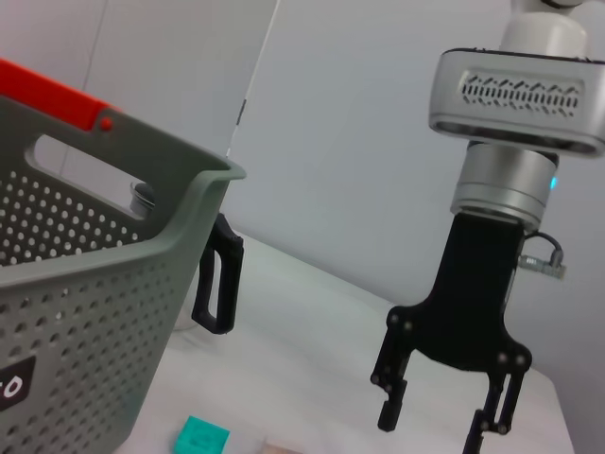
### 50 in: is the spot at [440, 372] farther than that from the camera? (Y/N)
N

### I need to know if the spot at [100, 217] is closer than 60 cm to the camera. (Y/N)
Y

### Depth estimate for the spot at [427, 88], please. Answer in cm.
About 84.7 cm from the camera.

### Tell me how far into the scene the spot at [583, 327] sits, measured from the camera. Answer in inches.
Depth: 33.0 in.

